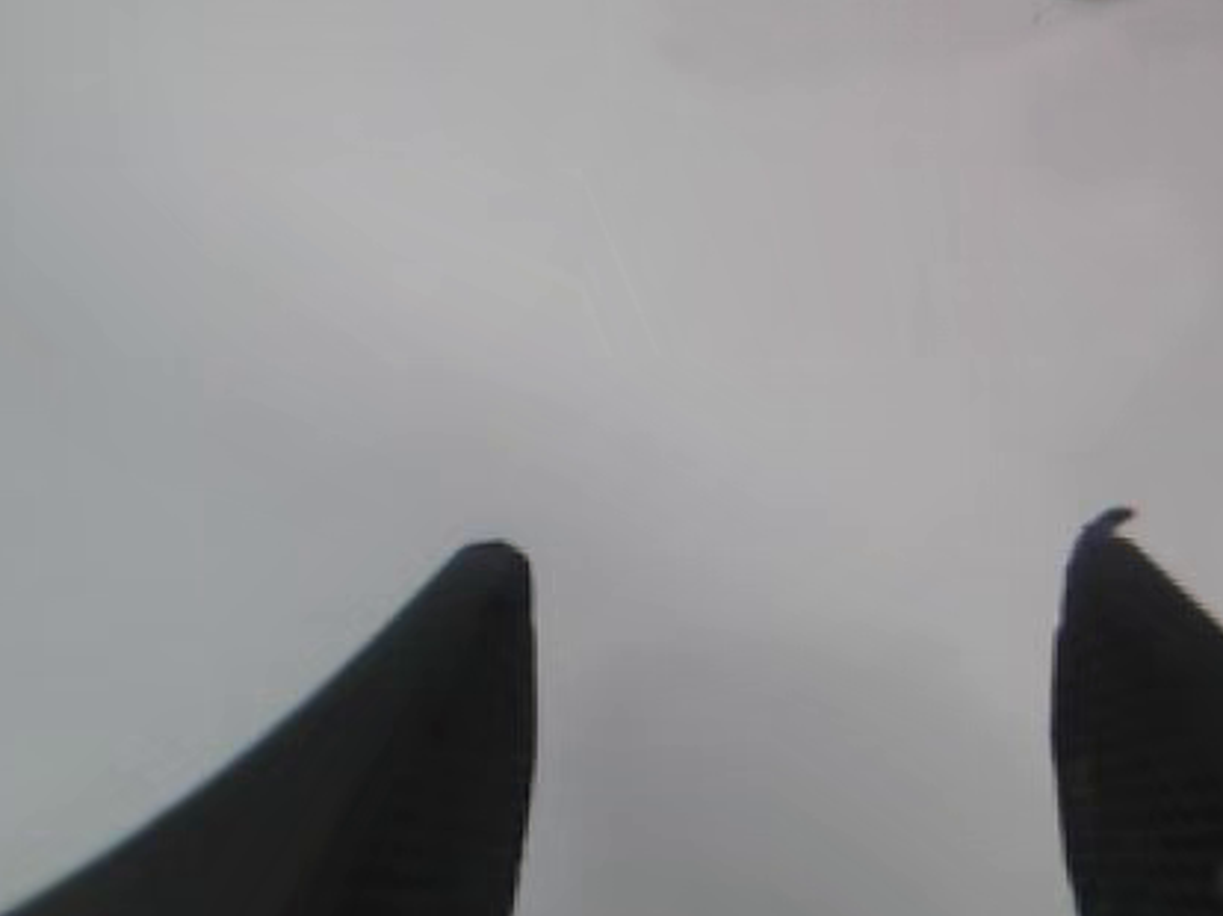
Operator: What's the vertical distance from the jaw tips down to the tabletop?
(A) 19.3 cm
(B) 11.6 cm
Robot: A
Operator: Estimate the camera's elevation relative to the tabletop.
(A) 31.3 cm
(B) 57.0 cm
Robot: A
